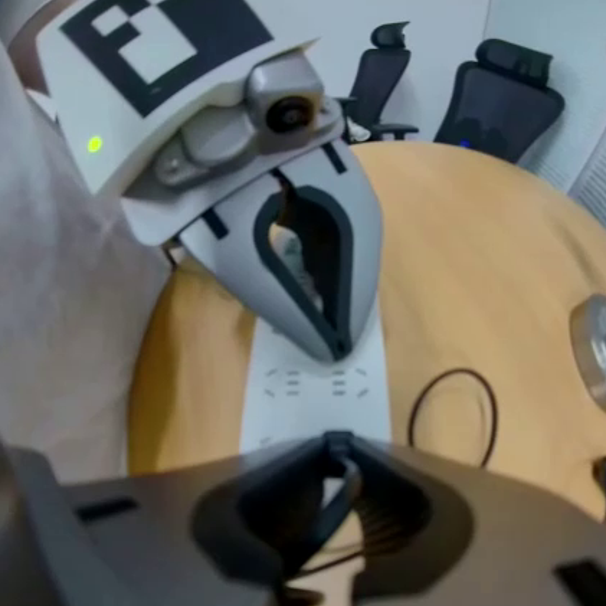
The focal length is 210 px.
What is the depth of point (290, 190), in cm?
10.4
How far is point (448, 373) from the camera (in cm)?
16.0
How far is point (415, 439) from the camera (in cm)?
14.1
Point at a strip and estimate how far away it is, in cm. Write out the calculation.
Location: (304, 389)
Endpoints: (248, 380), (385, 369)
Size in the image = sqrt((385 - 248)**2 + (380 - 369)**2) = 137 px
Physical size ~ 9.1 cm
Depth = focal length * physical size / size in the image = 210 * 9.1 / 137 = 13.9 cm
